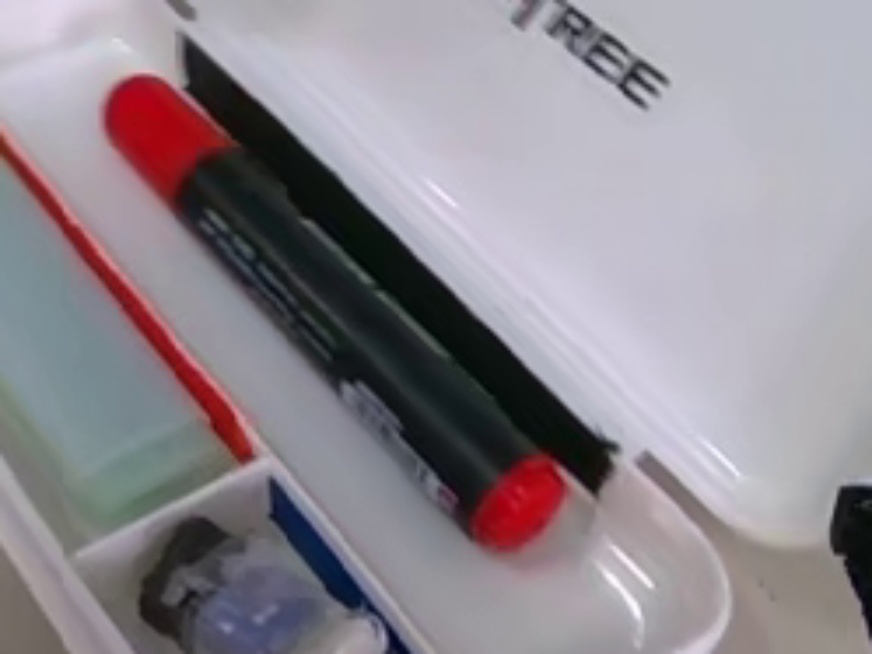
For the red marker at pixel x=414, y=400, the width is 1.6 centimetres.
